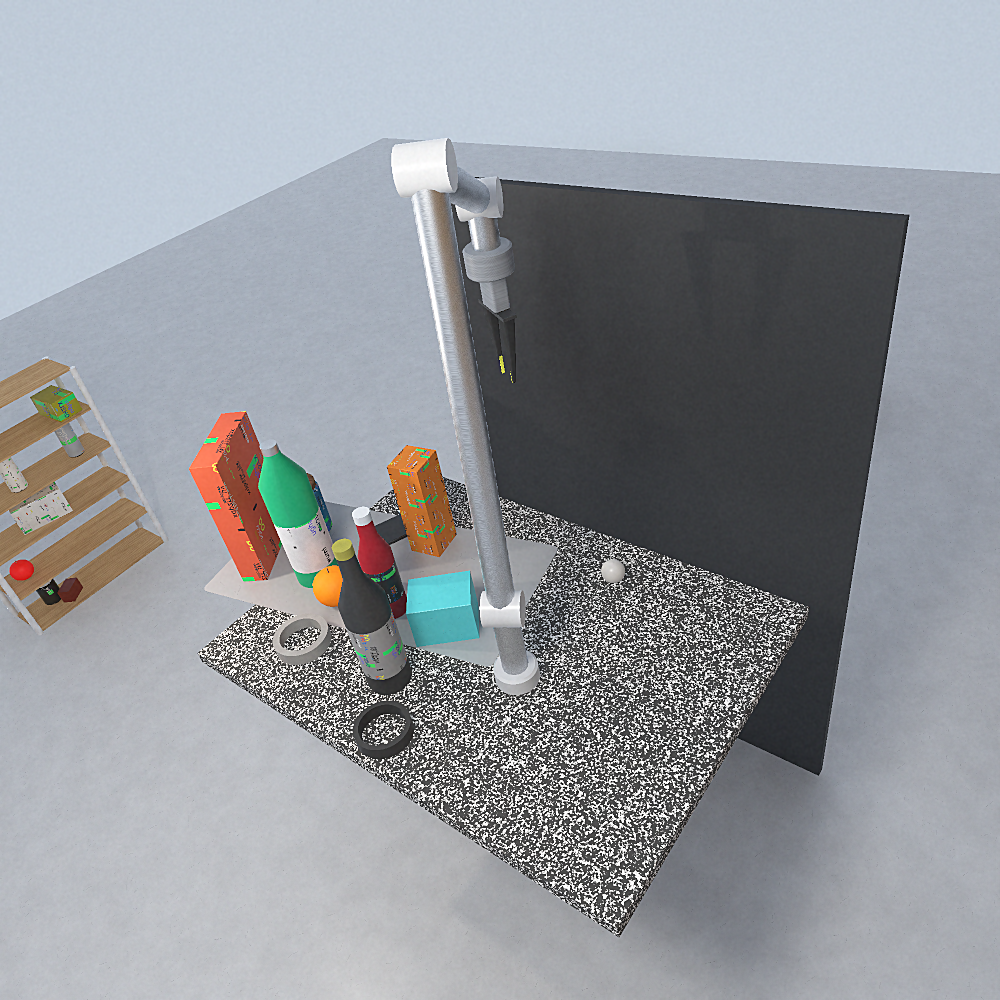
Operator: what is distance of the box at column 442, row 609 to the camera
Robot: roughly 4.5 ft
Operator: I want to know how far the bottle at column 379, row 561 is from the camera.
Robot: roughly 4.6 ft
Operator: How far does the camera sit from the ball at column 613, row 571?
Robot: roughly 4.8 ft
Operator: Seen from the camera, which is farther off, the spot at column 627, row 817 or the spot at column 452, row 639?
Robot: the spot at column 452, row 639
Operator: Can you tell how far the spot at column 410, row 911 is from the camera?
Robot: roughly 6.0 ft
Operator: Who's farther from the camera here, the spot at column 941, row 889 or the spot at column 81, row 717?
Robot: the spot at column 81, row 717
